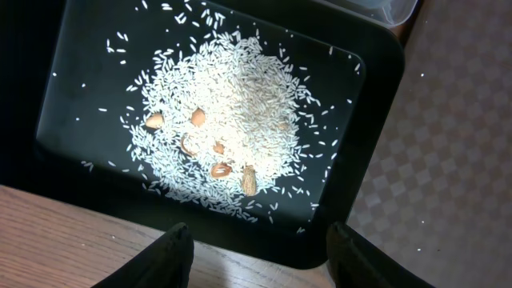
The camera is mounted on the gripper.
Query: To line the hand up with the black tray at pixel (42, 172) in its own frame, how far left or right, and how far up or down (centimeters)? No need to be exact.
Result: It's 18 centimeters left and 4 centimeters down.
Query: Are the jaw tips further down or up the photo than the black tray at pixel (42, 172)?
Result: The jaw tips are further down in the photo.
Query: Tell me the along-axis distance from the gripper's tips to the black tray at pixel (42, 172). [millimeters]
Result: Roughly 107 millimeters.
